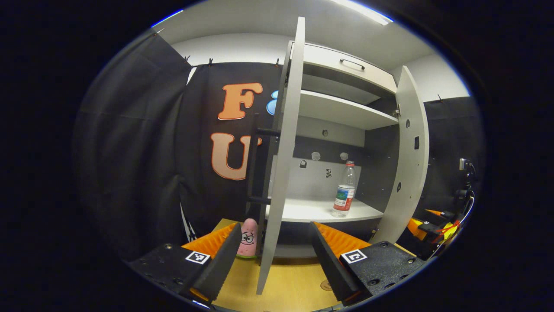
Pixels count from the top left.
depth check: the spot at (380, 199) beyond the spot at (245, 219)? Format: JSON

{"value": false}

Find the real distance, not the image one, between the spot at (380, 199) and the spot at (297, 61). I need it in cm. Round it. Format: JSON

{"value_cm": 66}

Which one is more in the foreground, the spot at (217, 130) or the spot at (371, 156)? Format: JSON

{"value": "spot at (371, 156)"}

